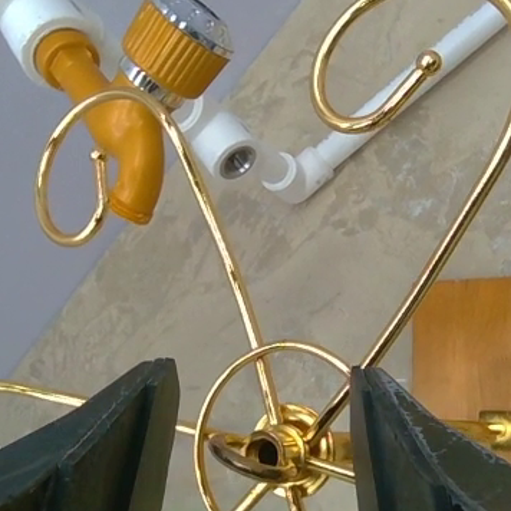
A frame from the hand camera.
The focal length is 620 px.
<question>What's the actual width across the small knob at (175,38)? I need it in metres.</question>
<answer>I'd put it at 0.037 metres.</answer>
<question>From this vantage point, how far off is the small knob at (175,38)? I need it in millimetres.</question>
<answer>It's roughly 226 millimetres from the lens.</answer>
